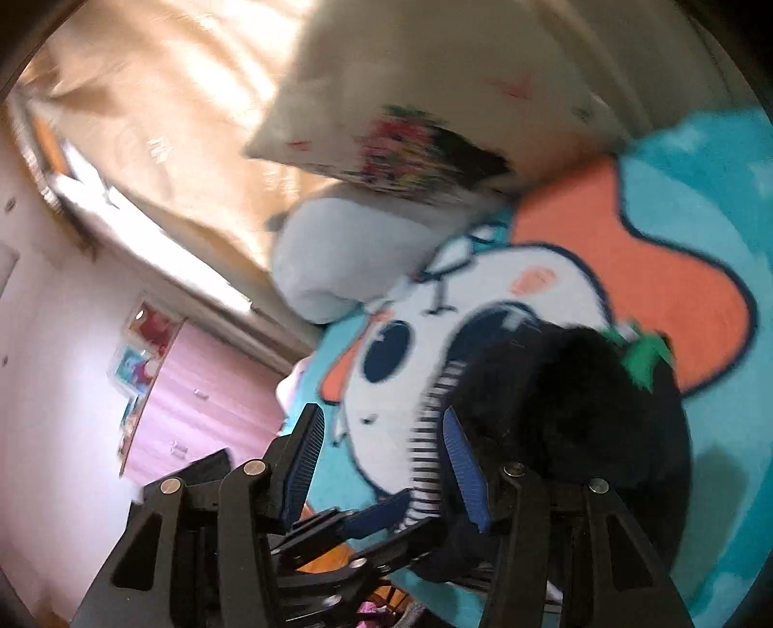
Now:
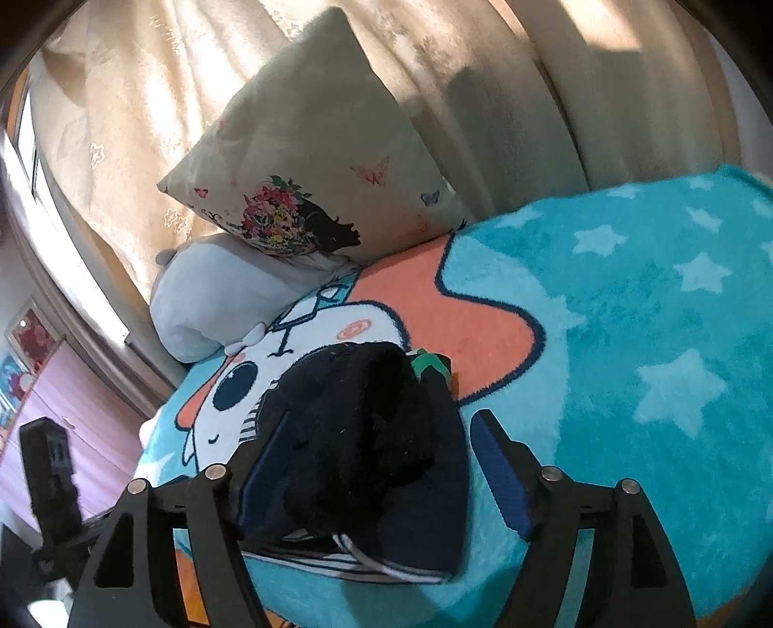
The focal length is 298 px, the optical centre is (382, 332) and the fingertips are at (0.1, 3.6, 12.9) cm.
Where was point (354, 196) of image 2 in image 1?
[497, 116]
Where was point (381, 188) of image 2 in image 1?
[528, 102]
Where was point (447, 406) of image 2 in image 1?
[675, 409]
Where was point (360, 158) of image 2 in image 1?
[493, 70]
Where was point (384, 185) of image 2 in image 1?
[531, 98]
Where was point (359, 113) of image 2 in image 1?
[475, 14]
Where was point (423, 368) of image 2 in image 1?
[653, 362]
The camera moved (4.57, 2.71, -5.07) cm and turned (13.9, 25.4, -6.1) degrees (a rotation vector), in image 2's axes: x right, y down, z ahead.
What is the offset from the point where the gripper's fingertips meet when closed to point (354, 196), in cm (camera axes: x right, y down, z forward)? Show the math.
Same point in image 1: (497, 116)
Lens distortion: too large to triangulate
Estimated depth ≈ 30.4 cm
Right of the camera ≈ -3.1 cm
Down from the camera ≈ -15.0 cm
From the fingertips = (right, down, depth) - fingertips = (-3.1, -15.0, 30.4) - (0.1, 3.6, 12.9) = (-3.2, -18.6, 17.5) cm
Between the fingers? no
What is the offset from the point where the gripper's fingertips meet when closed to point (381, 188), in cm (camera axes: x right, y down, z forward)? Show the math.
Same point in image 1: (528, 102)
Lens distortion: too large to triangulate
Estimated depth ≈ 29.8 cm
Right of the camera ≈ 0.0 cm
Down from the camera ≈ -15.7 cm
From the fingertips = (right, down, depth) - fingertips = (0.0, -15.7, 29.8) - (0.1, 3.6, 12.9) = (-0.1, -19.3, 16.9) cm
Between the fingers? no
